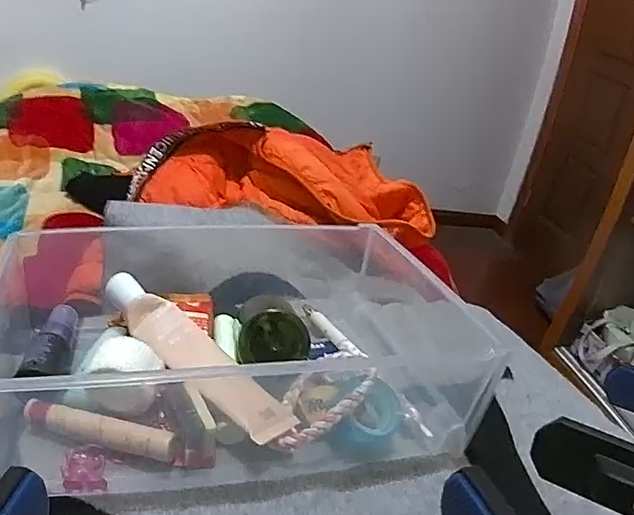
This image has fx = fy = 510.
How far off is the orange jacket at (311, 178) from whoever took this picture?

0.578 m.

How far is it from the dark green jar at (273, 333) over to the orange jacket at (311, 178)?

It comes to 0.332 m.

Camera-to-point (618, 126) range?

The depth is 1.882 m.

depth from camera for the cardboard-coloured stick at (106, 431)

Maybe 0.185 m.

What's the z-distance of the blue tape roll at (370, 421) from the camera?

The blue tape roll at (370, 421) sits about 0.236 m away.

